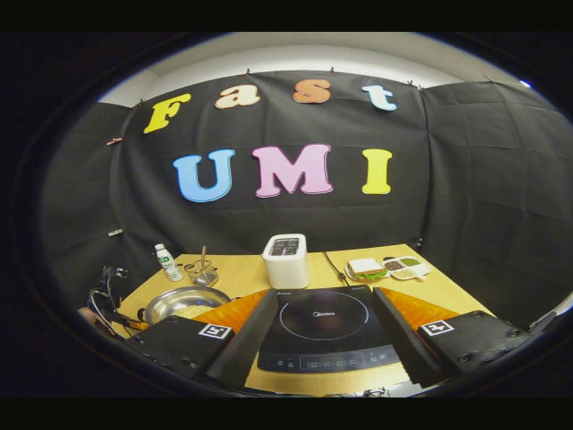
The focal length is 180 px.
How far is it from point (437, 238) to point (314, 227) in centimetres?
69.9

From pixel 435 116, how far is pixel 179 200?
4.858ft

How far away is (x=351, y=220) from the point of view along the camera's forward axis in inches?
32.60

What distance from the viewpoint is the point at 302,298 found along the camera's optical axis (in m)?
0.414

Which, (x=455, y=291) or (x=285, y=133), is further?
(x=285, y=133)

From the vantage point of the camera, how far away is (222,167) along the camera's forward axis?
78.2 centimetres

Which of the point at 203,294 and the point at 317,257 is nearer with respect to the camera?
the point at 203,294

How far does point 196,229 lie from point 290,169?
589mm

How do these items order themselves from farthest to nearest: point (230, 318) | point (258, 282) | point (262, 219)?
point (262, 219), point (258, 282), point (230, 318)

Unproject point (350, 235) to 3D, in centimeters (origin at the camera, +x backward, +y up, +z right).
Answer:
(-85.0, -11.0, 31.1)

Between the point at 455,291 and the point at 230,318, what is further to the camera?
the point at 455,291

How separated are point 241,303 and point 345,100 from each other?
0.946 meters

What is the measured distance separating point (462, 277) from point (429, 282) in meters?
0.492

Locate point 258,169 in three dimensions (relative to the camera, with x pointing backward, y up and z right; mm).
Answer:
(-785, 229, -134)

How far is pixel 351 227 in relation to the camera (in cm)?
83.8

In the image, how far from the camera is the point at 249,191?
0.810m

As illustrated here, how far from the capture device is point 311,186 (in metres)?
0.790

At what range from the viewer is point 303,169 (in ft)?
2.523

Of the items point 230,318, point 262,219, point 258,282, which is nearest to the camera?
point 230,318

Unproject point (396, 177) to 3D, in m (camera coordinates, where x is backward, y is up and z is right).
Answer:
(-0.758, 0.229, 0.529)

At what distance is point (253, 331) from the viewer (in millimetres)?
82

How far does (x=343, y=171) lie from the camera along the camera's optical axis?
0.764 m

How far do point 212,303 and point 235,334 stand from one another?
0.472 metres
